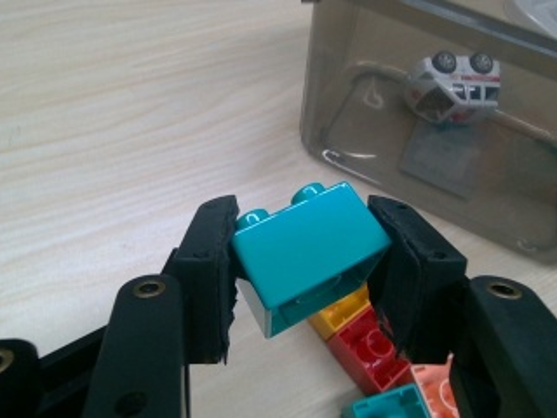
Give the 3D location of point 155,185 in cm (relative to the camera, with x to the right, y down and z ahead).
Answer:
(-7.8, -1.5, 23.7)

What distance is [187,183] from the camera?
24.1 cm

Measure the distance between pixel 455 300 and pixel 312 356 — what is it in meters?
0.132

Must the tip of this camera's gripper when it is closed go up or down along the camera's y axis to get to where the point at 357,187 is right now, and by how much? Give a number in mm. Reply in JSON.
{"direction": "up", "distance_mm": 22}

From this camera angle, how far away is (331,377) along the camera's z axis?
0.623 feet

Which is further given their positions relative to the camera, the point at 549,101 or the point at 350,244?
the point at 549,101

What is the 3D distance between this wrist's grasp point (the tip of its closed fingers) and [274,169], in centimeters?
14.5

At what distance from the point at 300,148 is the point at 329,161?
0.075ft

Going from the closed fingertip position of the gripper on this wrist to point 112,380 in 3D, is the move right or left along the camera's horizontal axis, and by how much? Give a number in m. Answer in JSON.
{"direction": "left", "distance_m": 0.029}

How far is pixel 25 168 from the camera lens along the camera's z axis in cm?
23.3

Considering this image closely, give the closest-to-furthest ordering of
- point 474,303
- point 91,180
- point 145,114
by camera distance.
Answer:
1. point 474,303
2. point 91,180
3. point 145,114

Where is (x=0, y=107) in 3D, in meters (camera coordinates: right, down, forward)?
(-0.194, -0.071, 0.257)

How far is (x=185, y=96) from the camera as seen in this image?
0.924 ft

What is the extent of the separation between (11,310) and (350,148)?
226mm

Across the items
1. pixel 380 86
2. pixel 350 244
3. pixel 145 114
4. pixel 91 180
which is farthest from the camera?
pixel 380 86

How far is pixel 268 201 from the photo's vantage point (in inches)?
9.49

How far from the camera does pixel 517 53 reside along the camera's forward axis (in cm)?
13.4

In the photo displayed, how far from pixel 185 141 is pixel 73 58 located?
0.124 metres

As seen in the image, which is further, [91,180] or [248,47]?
[248,47]

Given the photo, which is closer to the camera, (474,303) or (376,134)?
(474,303)

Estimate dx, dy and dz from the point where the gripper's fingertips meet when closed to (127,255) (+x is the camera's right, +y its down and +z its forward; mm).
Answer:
(-92, 19, 97)

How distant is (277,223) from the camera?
93 mm

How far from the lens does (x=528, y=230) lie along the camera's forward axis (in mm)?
251

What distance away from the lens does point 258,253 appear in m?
0.089

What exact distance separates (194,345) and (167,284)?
1.5 cm

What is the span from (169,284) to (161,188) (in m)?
0.175

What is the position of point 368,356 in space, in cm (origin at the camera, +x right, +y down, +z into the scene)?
(4.2, 6.9, 17.7)
